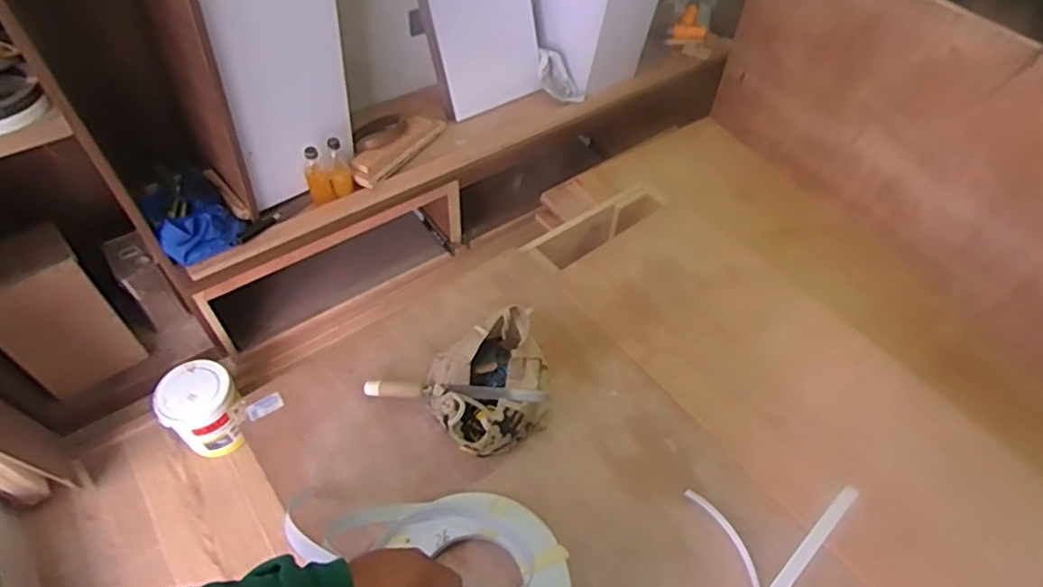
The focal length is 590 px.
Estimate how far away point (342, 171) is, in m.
1.511
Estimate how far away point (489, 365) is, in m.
0.853
